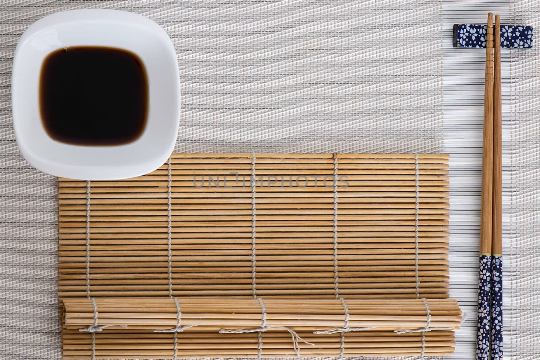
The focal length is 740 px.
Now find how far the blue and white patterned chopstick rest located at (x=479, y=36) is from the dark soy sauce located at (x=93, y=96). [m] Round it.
0.25 meters.
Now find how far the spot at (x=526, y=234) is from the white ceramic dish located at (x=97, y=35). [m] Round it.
0.30 meters.
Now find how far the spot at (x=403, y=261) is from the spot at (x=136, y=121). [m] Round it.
0.19 meters.
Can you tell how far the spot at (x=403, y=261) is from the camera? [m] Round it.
0.49 meters.
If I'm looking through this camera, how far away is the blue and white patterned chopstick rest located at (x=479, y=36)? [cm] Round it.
49 centimeters.
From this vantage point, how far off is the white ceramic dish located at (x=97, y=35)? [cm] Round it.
44 centimeters.
